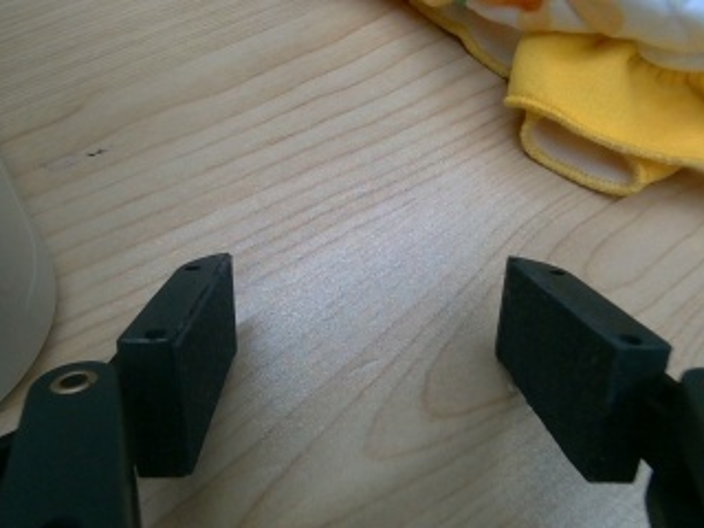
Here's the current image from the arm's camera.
The distance from the camera to the yellow frill located at (650,122) comes out to 129mm.
Between the point at (53,236) and the point at (5,287), the one that lies farther from the camera is the point at (53,236).
The distance between the lens and the point at (700,183) is 138mm.
